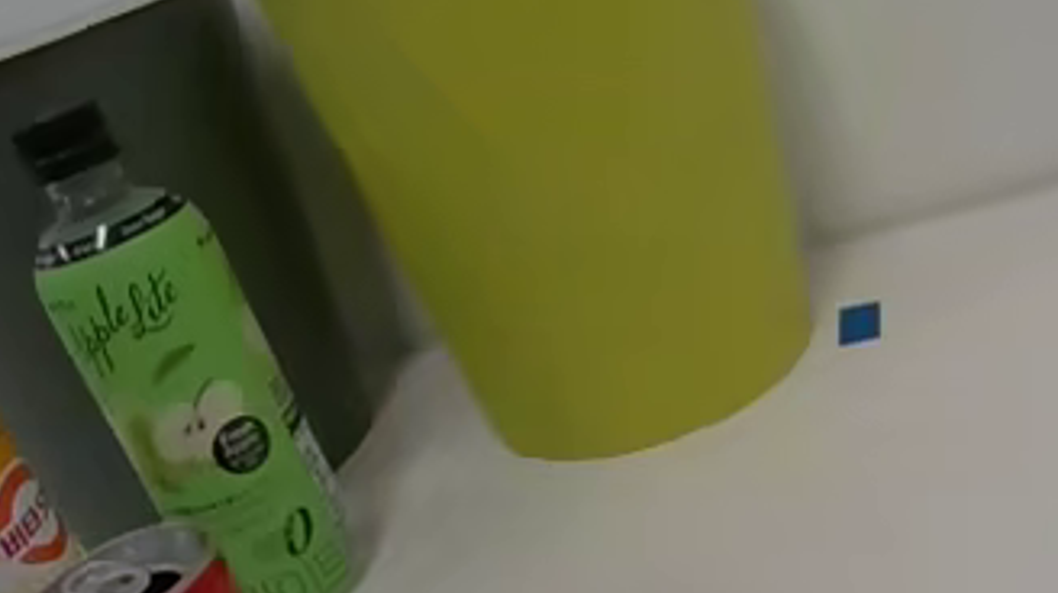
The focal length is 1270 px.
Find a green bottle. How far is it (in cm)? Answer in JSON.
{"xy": [153, 314], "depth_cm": 43.5}
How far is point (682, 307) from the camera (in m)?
0.506
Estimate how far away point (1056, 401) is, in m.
0.463
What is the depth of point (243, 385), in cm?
45.7
